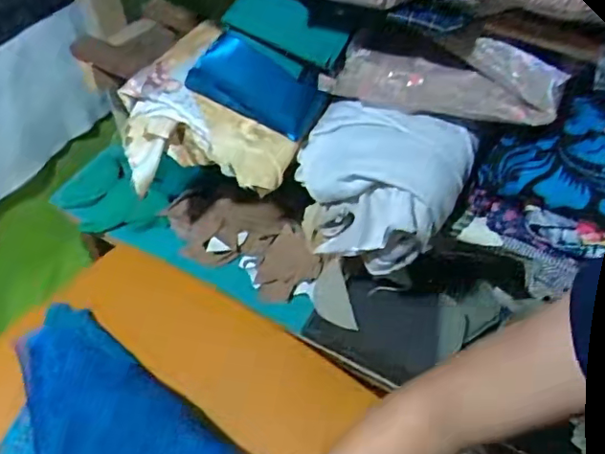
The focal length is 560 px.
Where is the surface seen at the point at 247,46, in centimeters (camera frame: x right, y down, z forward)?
(-6.1, -20.1, 62.3)

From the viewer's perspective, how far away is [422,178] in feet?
1.913

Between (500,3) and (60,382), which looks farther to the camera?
(60,382)

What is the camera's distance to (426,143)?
0.593 m

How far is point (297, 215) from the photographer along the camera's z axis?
97.3cm

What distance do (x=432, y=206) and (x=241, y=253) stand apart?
41.6 cm

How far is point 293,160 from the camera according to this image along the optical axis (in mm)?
665

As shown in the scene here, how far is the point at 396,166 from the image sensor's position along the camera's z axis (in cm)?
58.9

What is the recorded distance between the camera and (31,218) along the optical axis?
100.5 cm

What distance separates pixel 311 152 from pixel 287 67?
0.100 metres

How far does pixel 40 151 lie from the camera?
100.1cm

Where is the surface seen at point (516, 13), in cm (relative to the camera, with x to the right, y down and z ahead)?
(17.9, -17.8, 46.8)

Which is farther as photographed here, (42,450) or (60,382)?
(60,382)

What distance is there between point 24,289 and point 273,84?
697mm

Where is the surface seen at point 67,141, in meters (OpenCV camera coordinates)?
(-0.445, -0.162, 1.060)

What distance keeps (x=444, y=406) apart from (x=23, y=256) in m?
0.879

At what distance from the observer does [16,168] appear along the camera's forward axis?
0.968m

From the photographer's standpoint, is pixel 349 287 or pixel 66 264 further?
pixel 66 264

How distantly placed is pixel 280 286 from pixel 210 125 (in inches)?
12.22

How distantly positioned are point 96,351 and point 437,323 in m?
0.482

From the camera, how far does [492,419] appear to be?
40.7 centimetres

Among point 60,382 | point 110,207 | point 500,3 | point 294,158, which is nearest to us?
point 500,3

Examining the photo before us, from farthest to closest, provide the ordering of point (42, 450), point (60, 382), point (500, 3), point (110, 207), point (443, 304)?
point (110, 207) > point (443, 304) > point (60, 382) > point (42, 450) > point (500, 3)
